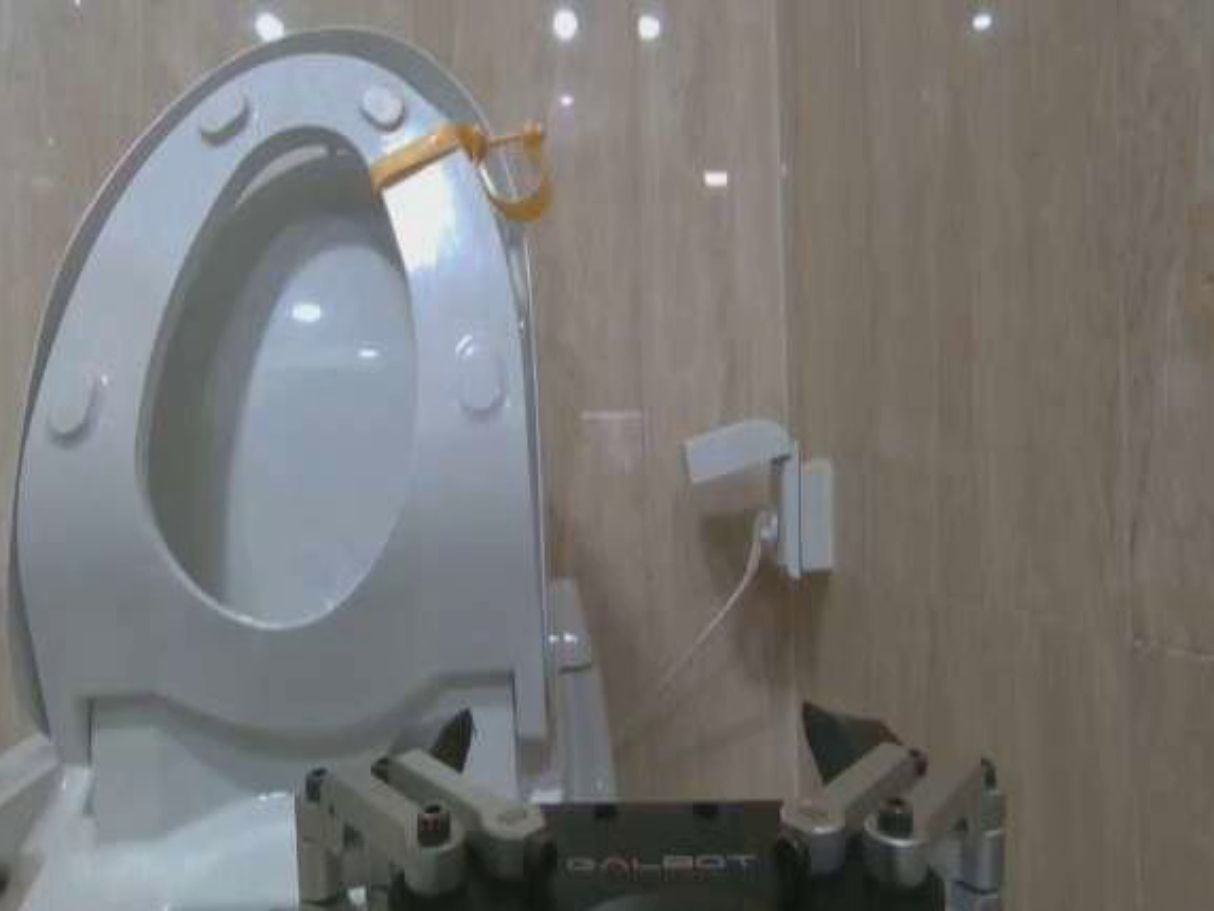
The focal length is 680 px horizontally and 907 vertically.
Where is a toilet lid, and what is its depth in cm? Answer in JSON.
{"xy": [280, 507], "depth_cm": 54.8}
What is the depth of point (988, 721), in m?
0.434
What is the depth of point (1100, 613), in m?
0.338
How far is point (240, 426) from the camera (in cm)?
55.5
